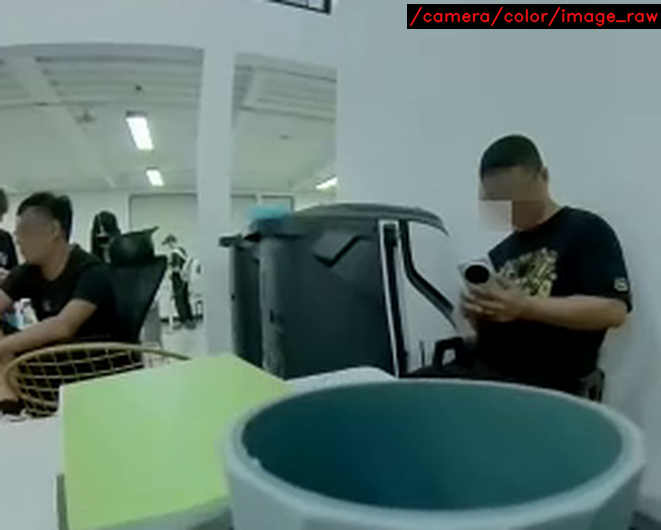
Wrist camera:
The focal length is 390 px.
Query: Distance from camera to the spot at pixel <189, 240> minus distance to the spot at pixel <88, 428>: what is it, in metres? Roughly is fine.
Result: 6.5 m.
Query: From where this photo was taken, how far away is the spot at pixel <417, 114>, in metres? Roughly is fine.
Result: 1.8 m.
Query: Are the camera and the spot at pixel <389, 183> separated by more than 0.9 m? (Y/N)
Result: Y.
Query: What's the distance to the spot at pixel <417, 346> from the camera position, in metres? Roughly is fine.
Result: 1.3 m.
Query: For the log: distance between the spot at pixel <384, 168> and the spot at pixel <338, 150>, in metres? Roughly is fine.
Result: 0.7 m.
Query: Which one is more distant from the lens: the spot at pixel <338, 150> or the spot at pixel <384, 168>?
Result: The spot at pixel <338, 150>.
